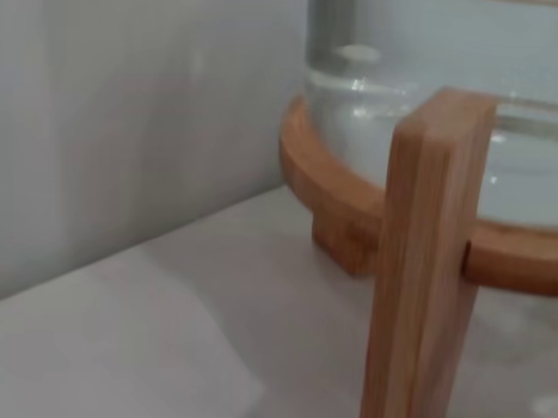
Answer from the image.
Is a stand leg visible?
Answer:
Yes
